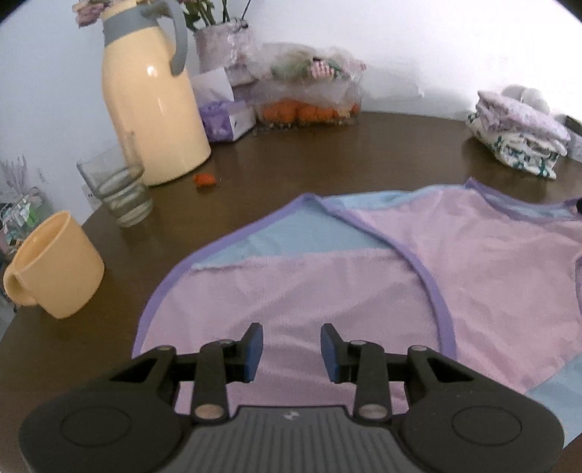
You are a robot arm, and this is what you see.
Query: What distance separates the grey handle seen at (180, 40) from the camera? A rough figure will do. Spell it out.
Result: twenty-eight centimetres
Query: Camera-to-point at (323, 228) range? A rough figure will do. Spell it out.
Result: twenty-six centimetres
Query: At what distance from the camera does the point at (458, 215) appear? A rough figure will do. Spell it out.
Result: twenty-five centimetres
